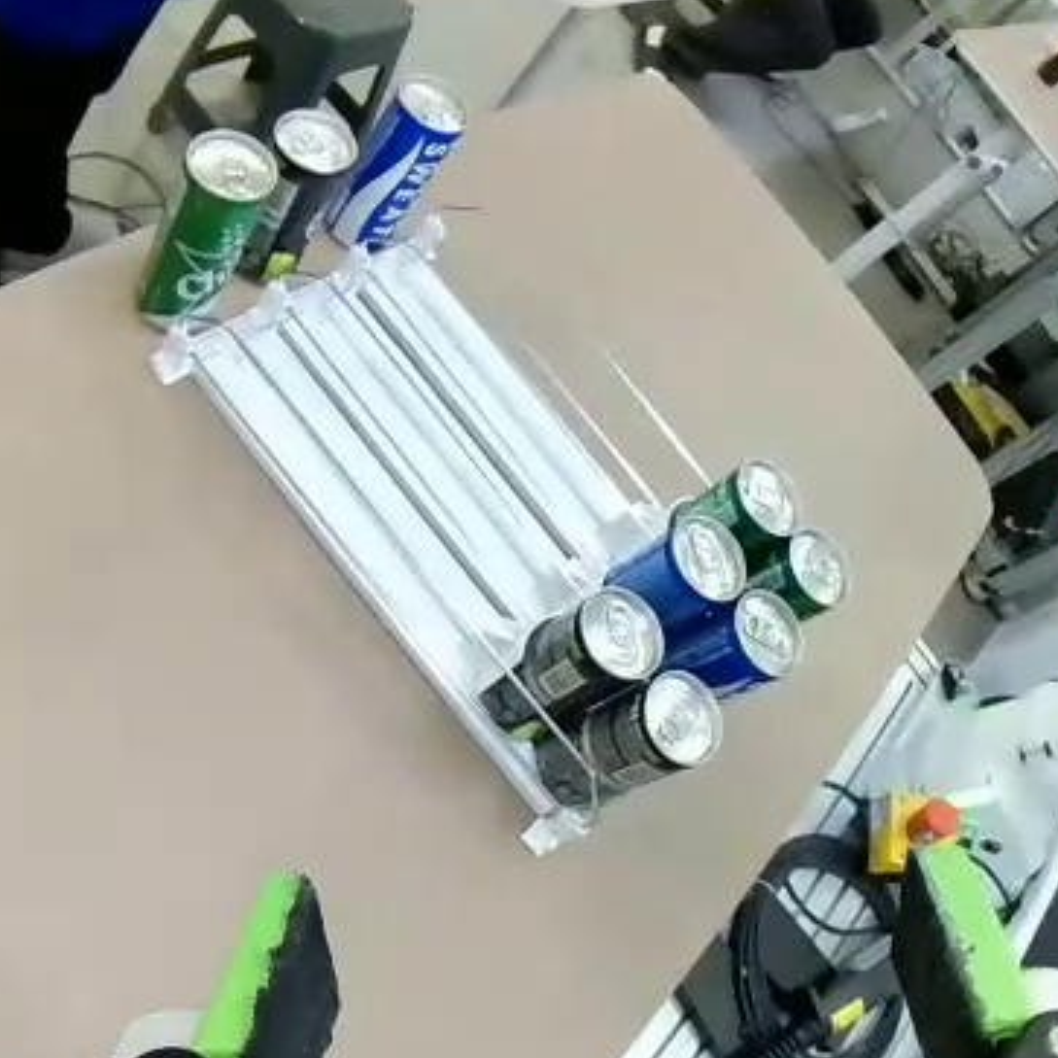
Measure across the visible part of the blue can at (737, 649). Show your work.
Real size ≈ 4.4 cm
Edge pixels: (716, 619), (761, 684)
Size in pixels = √((761 − 716)² + (684 − 619)²) = 79 px
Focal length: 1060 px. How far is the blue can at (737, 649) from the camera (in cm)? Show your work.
Distance = focal length × real size ÷ size in pixels = 1060 × 4.4 ÷ 79 = 59.0 cm
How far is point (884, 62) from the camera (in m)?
3.594
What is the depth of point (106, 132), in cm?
173.4
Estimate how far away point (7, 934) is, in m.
0.448
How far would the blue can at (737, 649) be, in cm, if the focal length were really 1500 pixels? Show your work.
Distance = focal length × real size ÷ size in pixels = 1500 × 4.4 ÷ 79 = 83.5 cm
